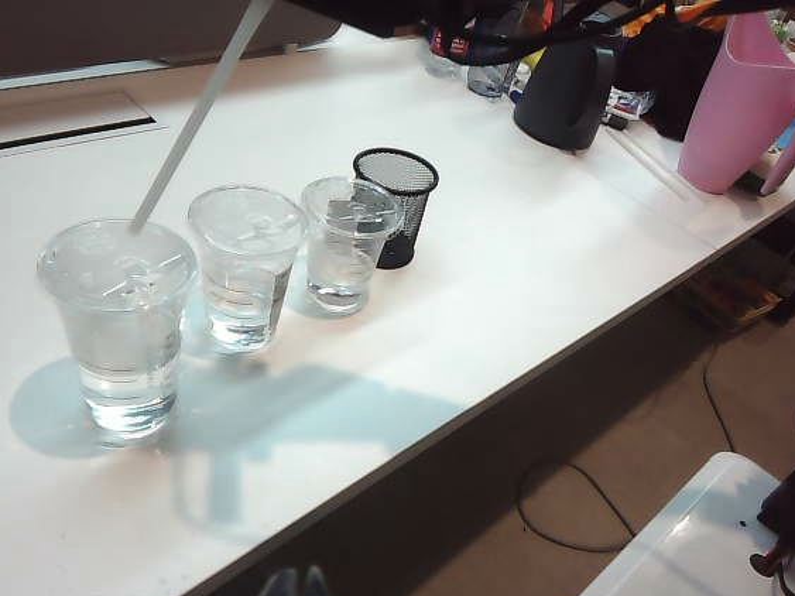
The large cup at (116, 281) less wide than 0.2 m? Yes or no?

Yes.

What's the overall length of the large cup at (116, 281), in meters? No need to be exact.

0.15

